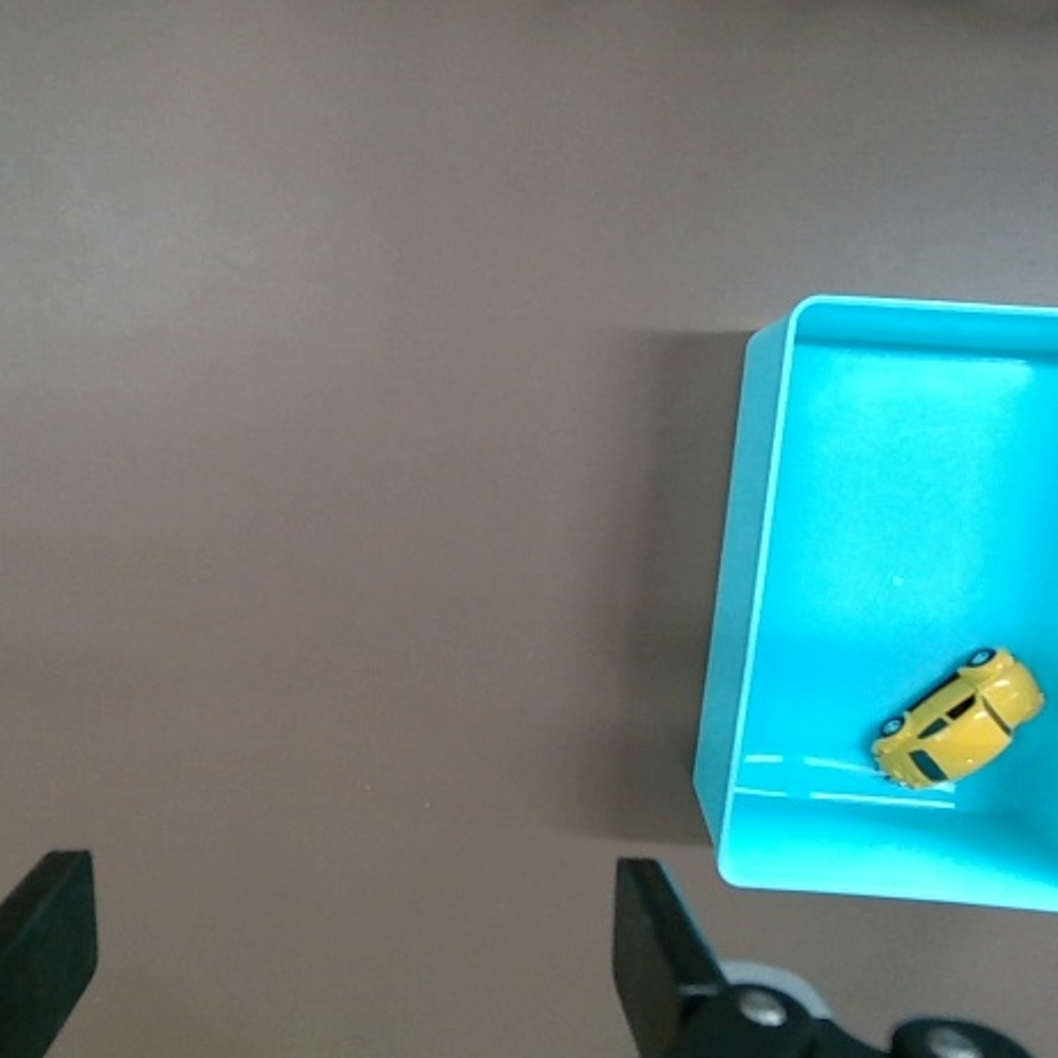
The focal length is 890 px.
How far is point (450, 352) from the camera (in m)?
0.549
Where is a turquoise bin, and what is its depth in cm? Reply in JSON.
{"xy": [937, 503], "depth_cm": 54.9}
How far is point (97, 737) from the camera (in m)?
0.606
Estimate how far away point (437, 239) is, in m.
0.538
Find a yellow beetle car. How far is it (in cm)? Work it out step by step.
Pixel: (962, 721)
Edge pixels: (893, 777), (1028, 670)
Size in pixels = √((1028 - 893)² + (777 - 670)²) = 172 px
True size ≈ 10.3 cm
Distance from the camera = focal length × true size / size in pixels = 890 × 10.3 / 172 = 53.3 cm
